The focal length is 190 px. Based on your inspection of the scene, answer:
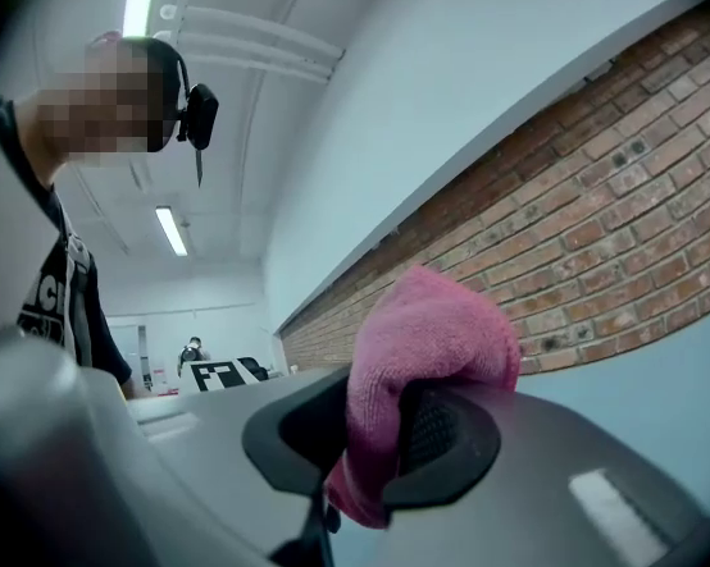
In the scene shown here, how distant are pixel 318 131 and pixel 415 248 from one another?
1.224 m

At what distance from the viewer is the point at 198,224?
277.9 centimetres

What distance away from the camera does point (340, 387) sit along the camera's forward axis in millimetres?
81

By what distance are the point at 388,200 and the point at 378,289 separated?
471 mm

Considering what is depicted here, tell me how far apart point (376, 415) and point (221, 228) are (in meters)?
3.951

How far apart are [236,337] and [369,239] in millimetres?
3960

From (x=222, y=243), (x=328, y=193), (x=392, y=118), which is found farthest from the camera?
(x=222, y=243)

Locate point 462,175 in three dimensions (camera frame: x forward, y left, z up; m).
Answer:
(0.539, -0.361, 0.367)

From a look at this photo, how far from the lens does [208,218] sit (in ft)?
8.934

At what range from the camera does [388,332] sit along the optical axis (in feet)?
0.275

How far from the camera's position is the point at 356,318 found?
1206mm

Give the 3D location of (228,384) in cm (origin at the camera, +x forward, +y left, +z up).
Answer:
(17.5, 13.2, -10.6)

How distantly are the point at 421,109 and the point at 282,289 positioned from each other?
2310mm

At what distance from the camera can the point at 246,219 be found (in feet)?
9.885

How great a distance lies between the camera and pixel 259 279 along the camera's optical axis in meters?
4.174

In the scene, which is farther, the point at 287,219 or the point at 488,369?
the point at 287,219

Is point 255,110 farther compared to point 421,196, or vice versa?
point 255,110

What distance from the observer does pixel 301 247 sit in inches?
62.33

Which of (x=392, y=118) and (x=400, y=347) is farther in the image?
(x=392, y=118)

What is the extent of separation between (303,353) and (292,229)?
61.50 inches

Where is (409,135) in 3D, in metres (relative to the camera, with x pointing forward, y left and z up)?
(0.547, -0.181, 0.521)

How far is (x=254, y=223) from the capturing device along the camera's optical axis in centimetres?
316.6

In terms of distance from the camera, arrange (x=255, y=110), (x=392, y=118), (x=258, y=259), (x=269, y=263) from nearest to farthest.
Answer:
(x=392, y=118) → (x=255, y=110) → (x=269, y=263) → (x=258, y=259)
